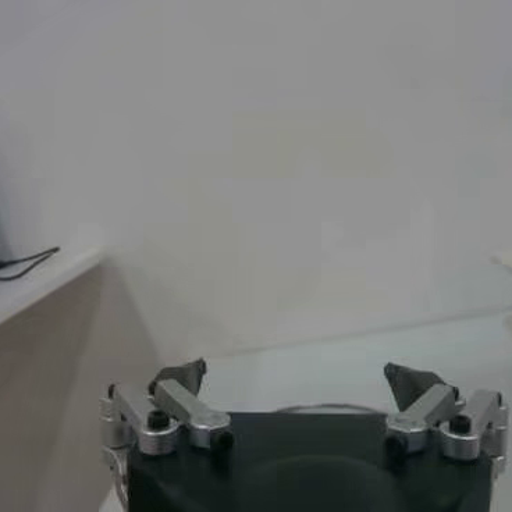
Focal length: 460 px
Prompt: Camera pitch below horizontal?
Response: 14°

